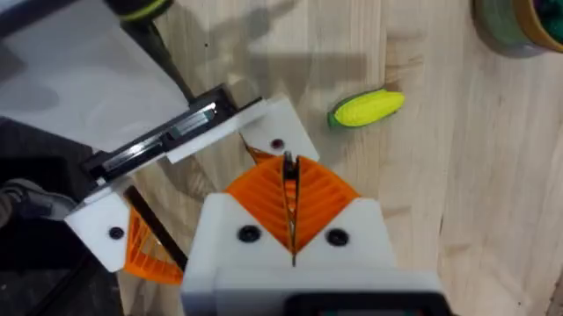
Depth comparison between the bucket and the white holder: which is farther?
the bucket
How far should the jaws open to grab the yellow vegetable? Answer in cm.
about 3.6 centimetres
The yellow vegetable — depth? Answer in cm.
about 36.6 centimetres
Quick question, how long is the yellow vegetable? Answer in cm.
about 9.2 centimetres
